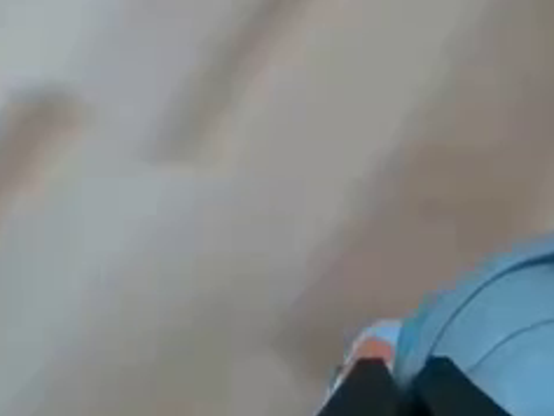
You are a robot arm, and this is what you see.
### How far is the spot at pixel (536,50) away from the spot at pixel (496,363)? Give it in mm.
140

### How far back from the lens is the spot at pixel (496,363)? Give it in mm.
110

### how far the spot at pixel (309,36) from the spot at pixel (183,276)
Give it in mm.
75

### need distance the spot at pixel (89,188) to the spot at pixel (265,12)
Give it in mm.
68

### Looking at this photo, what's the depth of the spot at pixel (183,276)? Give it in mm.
189

